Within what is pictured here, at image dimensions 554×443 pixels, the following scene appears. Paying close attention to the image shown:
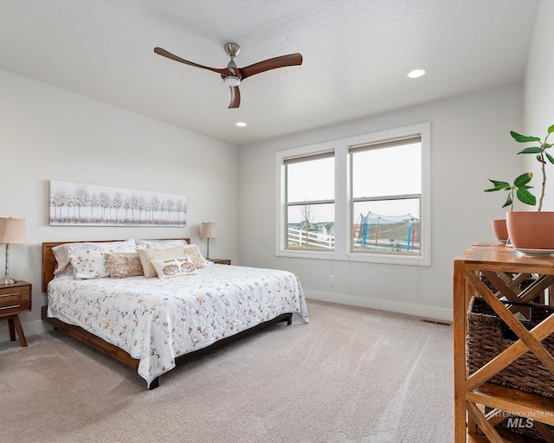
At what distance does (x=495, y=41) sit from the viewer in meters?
2.60

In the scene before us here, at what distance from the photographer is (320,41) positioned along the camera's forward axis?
2.62m

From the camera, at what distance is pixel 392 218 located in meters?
4.35

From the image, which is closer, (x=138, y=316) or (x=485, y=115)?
(x=138, y=316)

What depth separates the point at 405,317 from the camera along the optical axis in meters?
3.88

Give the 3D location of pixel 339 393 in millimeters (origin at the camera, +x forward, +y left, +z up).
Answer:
(2135, -437, -1195)

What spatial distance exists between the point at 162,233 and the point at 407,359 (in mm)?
3572

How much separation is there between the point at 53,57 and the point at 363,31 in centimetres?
283

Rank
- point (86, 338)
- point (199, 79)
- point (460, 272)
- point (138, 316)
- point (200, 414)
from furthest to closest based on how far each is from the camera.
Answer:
point (199, 79)
point (86, 338)
point (138, 316)
point (200, 414)
point (460, 272)

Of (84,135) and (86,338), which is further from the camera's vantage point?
(84,135)

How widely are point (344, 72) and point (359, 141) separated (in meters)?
1.46

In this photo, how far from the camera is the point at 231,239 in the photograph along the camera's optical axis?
5750 mm

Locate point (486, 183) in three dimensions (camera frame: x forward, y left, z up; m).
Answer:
(3.57, -2.44, 0.44)

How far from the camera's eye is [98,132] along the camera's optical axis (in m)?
3.87

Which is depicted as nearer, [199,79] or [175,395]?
[175,395]

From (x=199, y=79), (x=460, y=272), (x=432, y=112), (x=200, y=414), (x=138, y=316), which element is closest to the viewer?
(x=460, y=272)

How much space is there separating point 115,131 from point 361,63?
3150 millimetres

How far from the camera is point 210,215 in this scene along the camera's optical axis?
5348 millimetres

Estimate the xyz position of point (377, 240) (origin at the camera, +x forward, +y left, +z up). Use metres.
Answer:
(4.46, -1.46, -0.28)

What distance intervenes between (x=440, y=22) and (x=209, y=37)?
1843 mm

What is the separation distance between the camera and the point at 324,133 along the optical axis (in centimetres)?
486

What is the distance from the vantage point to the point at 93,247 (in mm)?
3527

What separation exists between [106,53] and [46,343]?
2855 mm
